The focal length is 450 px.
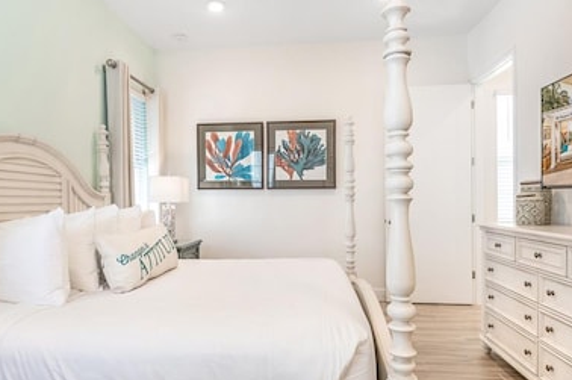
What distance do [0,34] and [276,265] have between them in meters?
2.16

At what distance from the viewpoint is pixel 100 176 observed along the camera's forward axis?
3.48 meters

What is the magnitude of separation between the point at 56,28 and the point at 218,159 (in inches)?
92.2

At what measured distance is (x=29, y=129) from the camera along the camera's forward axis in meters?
2.62

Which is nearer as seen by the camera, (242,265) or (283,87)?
(242,265)

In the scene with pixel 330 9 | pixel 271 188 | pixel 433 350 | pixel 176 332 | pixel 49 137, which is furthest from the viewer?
pixel 271 188

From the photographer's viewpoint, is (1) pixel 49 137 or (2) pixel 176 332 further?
(1) pixel 49 137

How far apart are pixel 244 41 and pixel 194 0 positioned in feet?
3.73

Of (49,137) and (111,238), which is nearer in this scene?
(111,238)

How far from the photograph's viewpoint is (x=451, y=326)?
4086 mm

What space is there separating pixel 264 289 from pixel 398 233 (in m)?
0.88

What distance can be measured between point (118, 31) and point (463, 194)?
370cm

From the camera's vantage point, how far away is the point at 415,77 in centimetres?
499

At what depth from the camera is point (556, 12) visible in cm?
332

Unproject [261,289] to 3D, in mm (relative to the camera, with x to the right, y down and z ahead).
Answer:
(-130, 488, 2192)

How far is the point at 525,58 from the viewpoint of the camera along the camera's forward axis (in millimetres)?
3759

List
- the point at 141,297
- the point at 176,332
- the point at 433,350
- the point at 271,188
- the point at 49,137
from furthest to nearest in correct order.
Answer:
the point at 271,188, the point at 433,350, the point at 49,137, the point at 141,297, the point at 176,332

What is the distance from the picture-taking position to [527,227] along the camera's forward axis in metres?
2.99

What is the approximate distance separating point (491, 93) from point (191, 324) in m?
4.38

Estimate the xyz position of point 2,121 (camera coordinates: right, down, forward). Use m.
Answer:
(-1.60, -0.39, 2.37)

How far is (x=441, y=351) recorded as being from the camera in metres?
3.44

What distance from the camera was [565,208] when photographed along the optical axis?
10.5 feet

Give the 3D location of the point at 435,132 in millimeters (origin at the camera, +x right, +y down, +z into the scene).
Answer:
(1477, -577, 4851)
